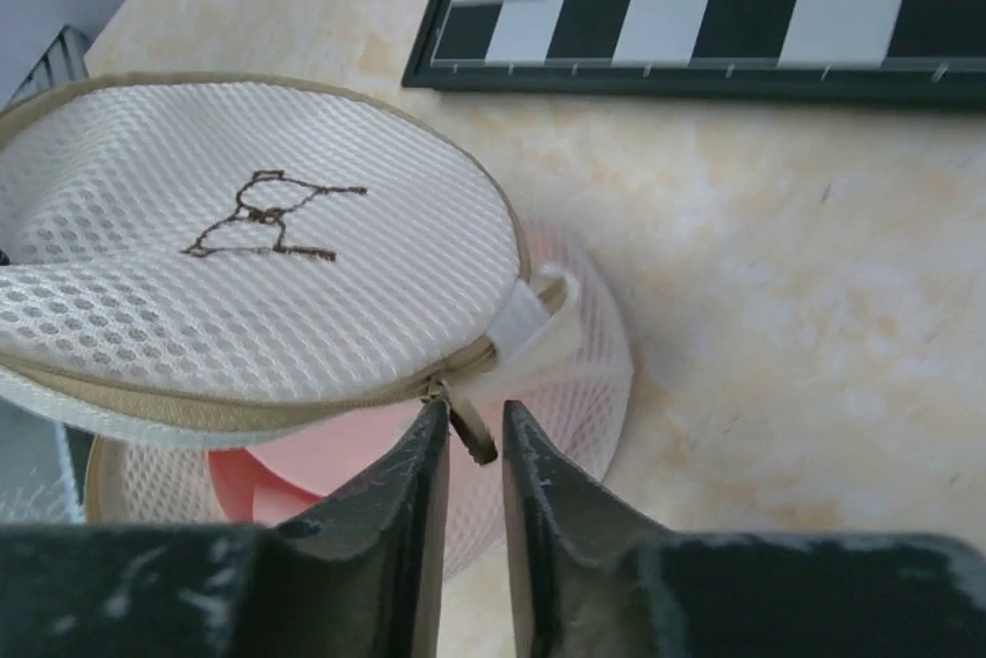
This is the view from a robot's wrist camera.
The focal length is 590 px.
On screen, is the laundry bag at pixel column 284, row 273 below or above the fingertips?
above
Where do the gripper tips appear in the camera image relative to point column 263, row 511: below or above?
above
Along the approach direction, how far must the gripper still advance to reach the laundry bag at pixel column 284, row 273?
roughly 1.1 inches
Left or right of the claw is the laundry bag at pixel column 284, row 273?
left
